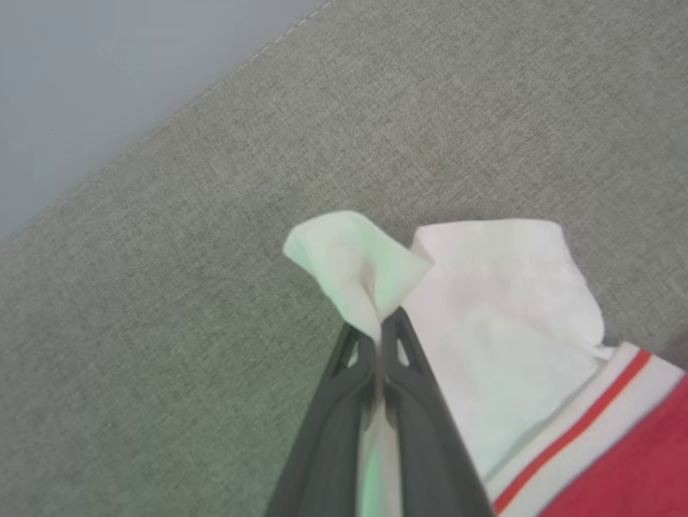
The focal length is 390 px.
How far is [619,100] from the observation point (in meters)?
0.119

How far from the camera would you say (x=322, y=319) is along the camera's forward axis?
0.129 meters

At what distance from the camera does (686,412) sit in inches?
3.89

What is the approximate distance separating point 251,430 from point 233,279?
0.165 ft

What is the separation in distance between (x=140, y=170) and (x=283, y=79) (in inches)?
2.44

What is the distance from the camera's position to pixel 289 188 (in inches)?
5.26

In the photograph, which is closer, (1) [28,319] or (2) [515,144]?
(2) [515,144]

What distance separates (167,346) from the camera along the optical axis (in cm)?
13.6

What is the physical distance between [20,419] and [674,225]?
23.7 cm

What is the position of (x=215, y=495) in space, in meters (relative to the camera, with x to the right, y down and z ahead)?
(-0.043, 0.079, 0.131)

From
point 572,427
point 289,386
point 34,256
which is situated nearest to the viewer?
point 572,427

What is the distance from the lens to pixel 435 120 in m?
0.129

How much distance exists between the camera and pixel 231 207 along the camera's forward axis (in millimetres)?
136

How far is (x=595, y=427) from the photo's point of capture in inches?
4.06

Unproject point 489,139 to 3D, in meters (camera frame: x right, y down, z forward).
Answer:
(0.050, -0.041, 0.125)

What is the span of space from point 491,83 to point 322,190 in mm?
71

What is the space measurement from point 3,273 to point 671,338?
0.238m

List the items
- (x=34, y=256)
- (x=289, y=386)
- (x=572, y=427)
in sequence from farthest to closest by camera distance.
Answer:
(x=34, y=256) → (x=289, y=386) → (x=572, y=427)

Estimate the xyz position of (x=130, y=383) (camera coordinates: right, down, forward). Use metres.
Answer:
(-0.073, 0.043, 0.138)

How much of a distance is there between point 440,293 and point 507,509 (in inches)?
2.58

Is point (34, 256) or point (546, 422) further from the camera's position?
point (34, 256)

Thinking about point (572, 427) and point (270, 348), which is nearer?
point (572, 427)

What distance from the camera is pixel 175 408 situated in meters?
0.134
